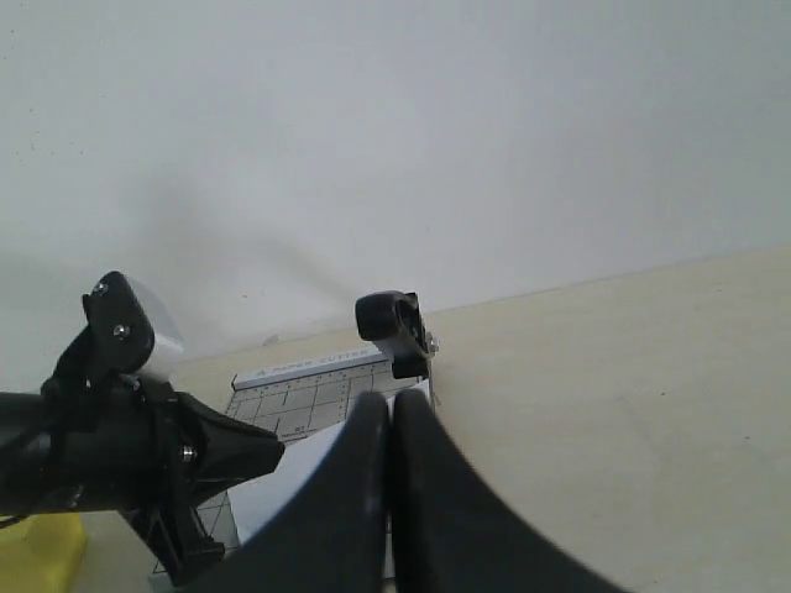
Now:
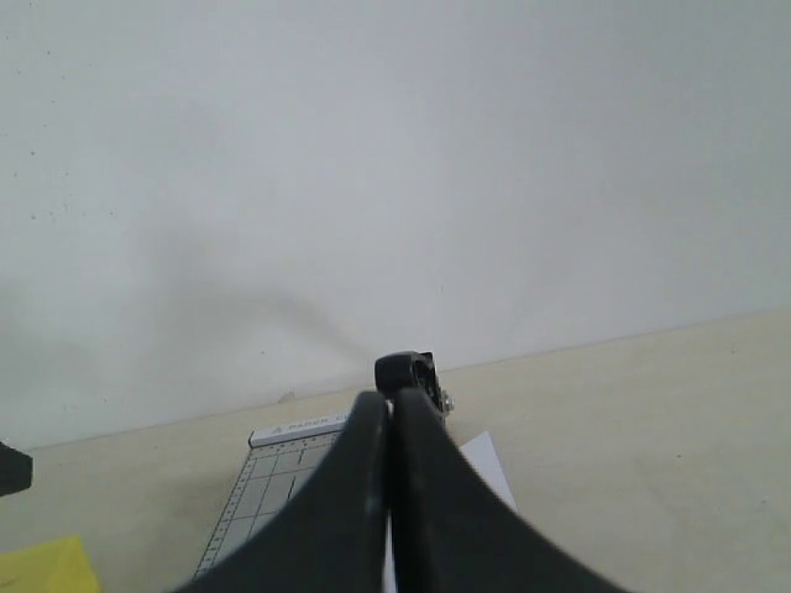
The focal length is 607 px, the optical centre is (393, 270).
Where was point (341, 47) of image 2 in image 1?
out of view
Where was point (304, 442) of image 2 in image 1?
[288, 385]
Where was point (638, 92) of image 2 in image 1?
[633, 19]
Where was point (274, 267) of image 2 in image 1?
[254, 208]
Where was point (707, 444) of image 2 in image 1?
[692, 381]
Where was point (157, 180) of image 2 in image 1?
[126, 116]
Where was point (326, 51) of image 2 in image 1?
out of view
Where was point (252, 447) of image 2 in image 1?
[236, 390]
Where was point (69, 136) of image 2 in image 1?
[31, 68]
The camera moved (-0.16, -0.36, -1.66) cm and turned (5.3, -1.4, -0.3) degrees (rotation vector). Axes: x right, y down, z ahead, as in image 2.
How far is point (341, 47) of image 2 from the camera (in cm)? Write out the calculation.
Same point in image 1: out of view, so can't triangulate
Depth: about 61.5 cm
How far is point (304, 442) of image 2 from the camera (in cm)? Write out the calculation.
Same point in image 1: (288, 385)
Lens distortion: small
Corrected for the turn = (288, 385) rotated by (-5.3, 1.4, 0.3) degrees = (300, 443)
Parallax in x = 300 - 304 = -4 px, too small to triangulate
Depth: about 56.4 cm
